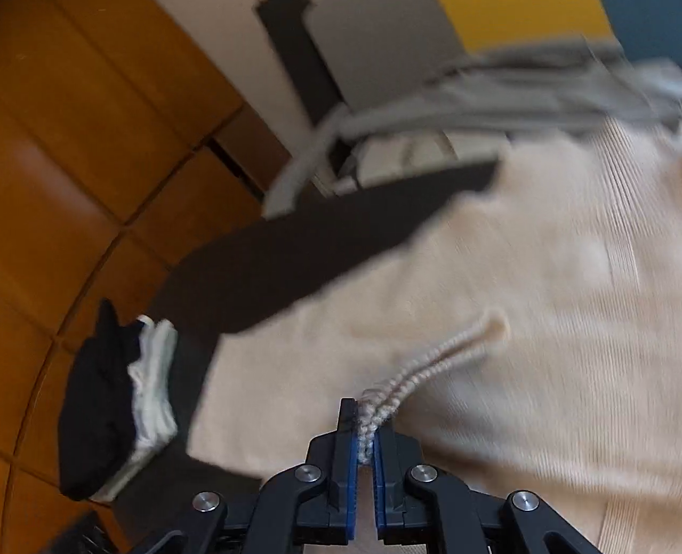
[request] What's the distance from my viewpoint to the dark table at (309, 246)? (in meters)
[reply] 0.401m.
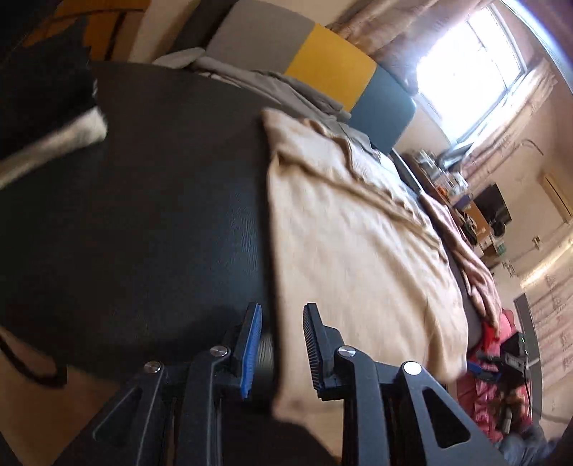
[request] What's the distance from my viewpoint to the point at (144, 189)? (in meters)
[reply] 0.153m.
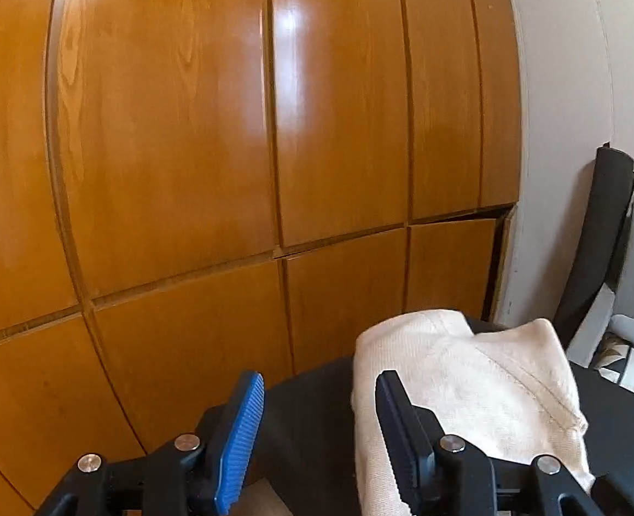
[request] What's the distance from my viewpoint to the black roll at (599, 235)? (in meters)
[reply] 0.859m.
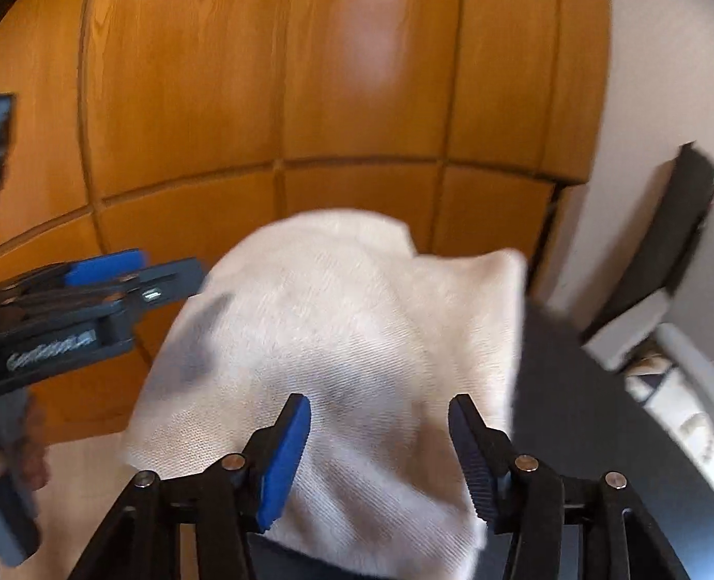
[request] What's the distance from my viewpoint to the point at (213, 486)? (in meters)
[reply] 0.067m.
